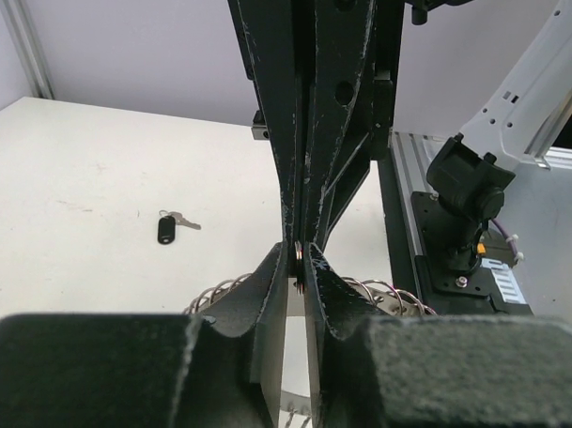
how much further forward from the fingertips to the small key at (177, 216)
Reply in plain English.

Only counting the approach direction, the small key at (177, 216) is forward of the fingertip plane by 23.0 cm.

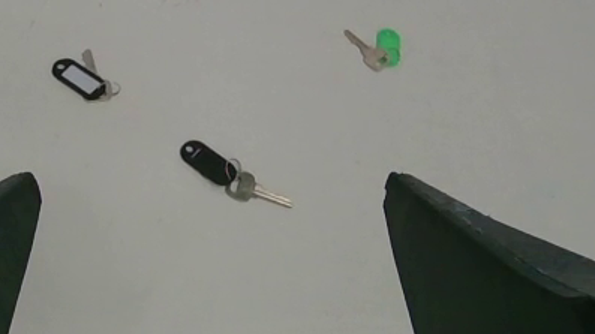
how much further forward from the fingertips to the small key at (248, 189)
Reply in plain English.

Only counting the approach direction, the small key at (248, 189) is forward of the fingertip plane by 16.1 cm.

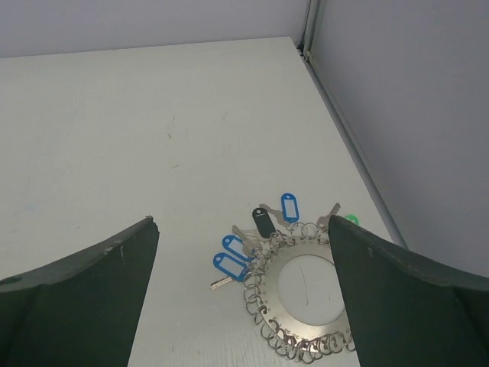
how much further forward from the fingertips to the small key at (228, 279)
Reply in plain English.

Only counting the approach direction, the small key at (228, 279) is forward of the fingertip plane by 6.3 cm.

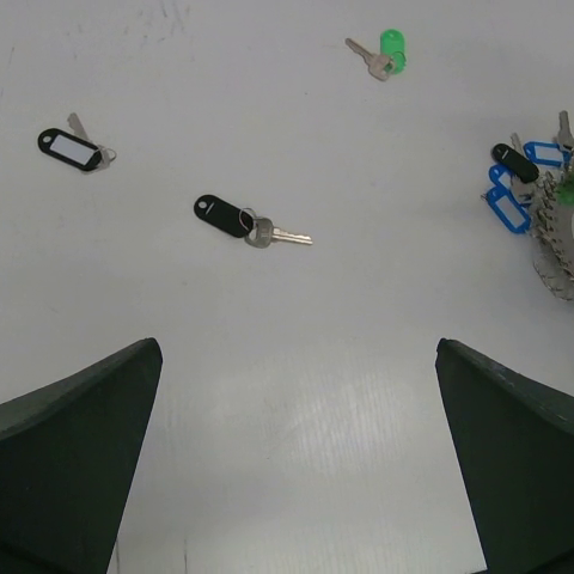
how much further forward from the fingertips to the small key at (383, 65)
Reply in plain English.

Only counting the approach direction, the small key at (383, 65) is forward of the fingertip plane by 35.3 cm.

